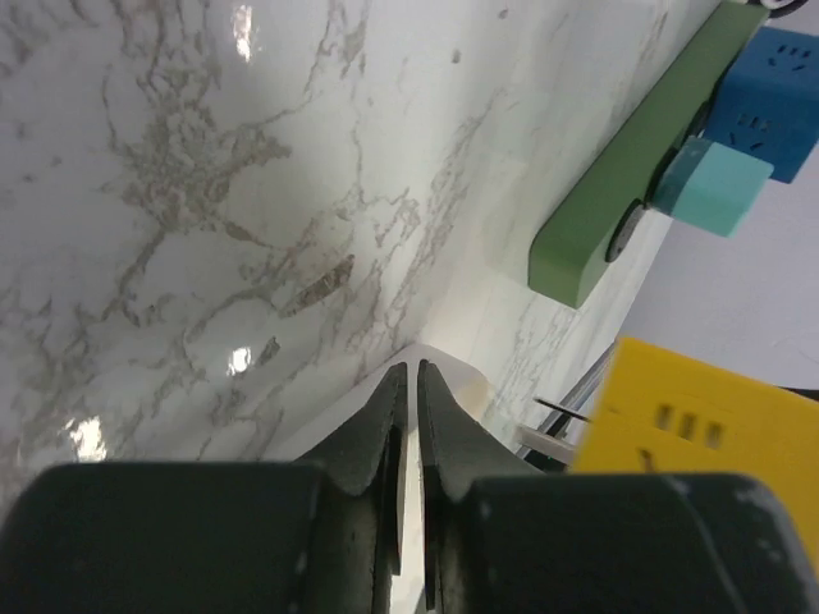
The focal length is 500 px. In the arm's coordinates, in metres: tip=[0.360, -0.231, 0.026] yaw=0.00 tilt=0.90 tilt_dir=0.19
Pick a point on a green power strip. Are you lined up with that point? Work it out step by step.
Green power strip: pixel (567, 255)
Spot straight below the gripper: (356, 338)
Error right in the picture ≈ 0.124 m
Error up in the picture ≈ -0.029 m, ignoring height (the point only appears above the landing spot because of the viewpoint)
Picture right, in the arm's axes = (cos(yaw), sin(yaw)) = (cos(0.00), sin(0.00)) = (1.000, 0.000)
Picture up, in the arm's axes = (-sin(yaw), cos(yaw)) = (0.000, 1.000)
Move = error right × picture right + error up × picture up = 0.124 × (1.000, 0.000) + (-0.029) × (0.000, 1.000) = (0.124, -0.029) m
Target = tip + move = (0.360, -0.231) + (0.124, -0.029) = (0.484, -0.260) m
Distance to move = √(0.124² + (-0.029)²) = 0.127 m
Lined up (within 0.02 m)? 0.127 ≥ 0.02, so no
